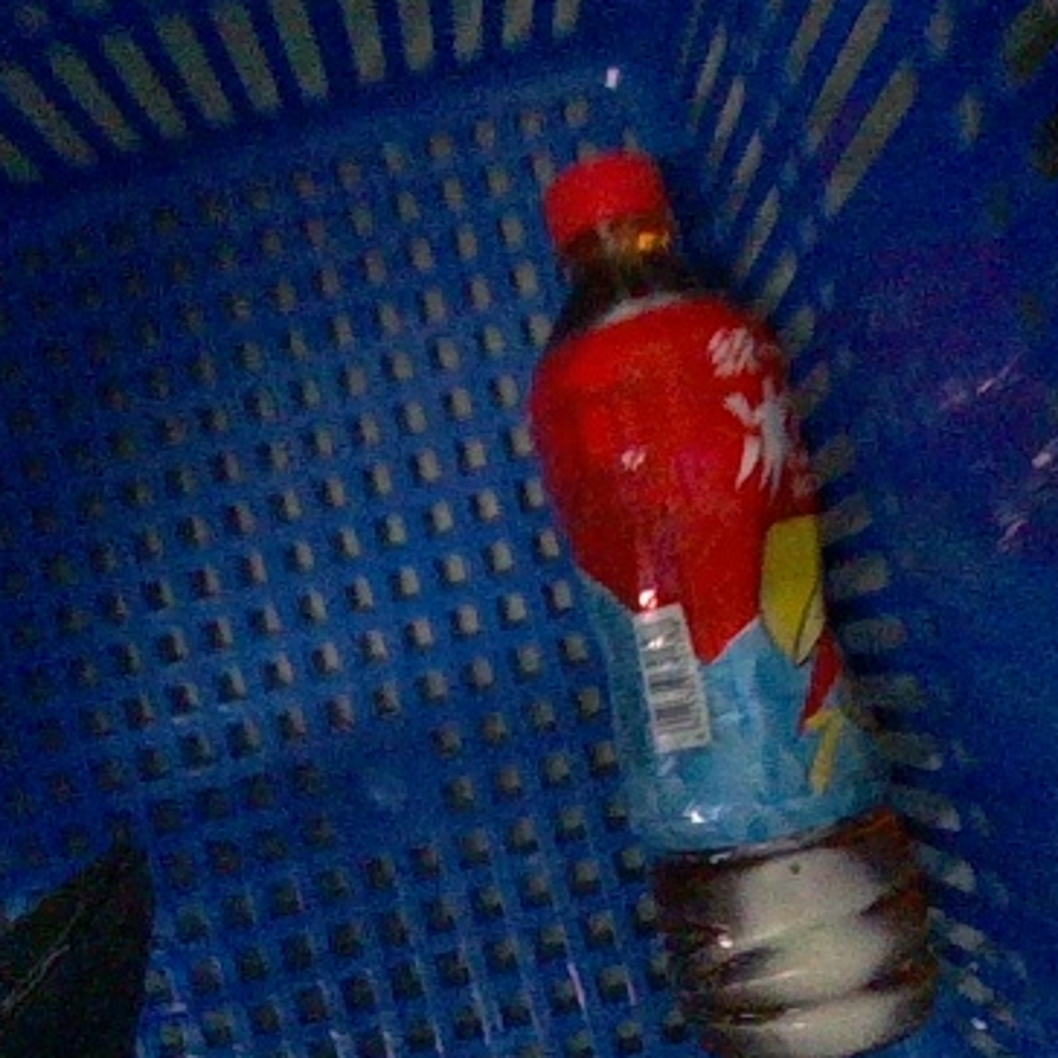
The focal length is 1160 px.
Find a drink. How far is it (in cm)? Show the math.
Pixel: (672, 451)
Edges: (596, 161), (828, 1056)
Apparent span = sqrt((828 - 596)^2 + (1056 - 161)^2) = 925 px
Real span: about 22.5 cm
Distance = focal length * real span / apparent span = 1160 * 22.5 / 925 = 28.2 cm
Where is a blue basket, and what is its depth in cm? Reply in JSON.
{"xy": [77, 292], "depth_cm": 33.9}
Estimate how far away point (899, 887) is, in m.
0.273
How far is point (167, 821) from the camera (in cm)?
33.1
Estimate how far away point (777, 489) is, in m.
0.271
